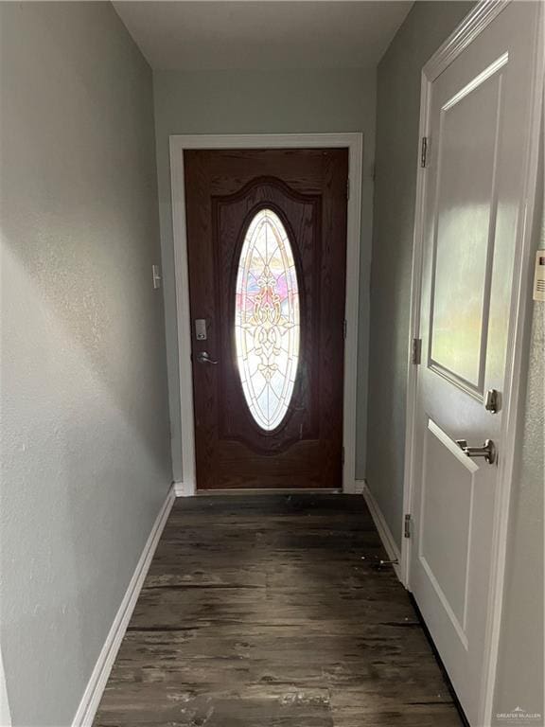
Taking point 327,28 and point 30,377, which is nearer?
point 30,377

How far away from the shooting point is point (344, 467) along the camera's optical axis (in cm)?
313

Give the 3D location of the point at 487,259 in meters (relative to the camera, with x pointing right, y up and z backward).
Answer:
(0.59, 0.28, -1.38)

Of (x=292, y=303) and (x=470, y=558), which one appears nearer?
(x=470, y=558)

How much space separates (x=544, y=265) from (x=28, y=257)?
123 centimetres

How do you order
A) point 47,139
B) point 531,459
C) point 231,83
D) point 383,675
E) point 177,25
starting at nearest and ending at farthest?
1. point 531,459
2. point 47,139
3. point 383,675
4. point 177,25
5. point 231,83

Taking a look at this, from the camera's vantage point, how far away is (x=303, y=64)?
8.59 ft

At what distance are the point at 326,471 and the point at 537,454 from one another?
208 cm

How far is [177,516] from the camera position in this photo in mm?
2906

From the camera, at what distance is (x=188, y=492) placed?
315 centimetres

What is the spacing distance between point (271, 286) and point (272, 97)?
1.01m

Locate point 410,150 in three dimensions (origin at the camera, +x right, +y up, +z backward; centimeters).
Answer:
(58, 89, -210)

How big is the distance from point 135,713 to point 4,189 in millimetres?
1628

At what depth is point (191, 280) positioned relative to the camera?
2918 mm

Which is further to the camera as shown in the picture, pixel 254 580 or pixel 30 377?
pixel 254 580

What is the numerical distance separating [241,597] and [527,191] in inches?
75.0

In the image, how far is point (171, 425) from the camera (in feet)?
10.0

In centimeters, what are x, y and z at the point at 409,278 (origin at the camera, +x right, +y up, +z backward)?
(58, 36, -213)

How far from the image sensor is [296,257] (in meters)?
2.88

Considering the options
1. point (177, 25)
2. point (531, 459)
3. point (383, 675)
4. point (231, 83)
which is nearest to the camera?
point (531, 459)

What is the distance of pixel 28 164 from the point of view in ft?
4.21

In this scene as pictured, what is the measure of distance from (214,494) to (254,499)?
26cm

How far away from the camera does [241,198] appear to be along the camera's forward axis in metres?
2.83
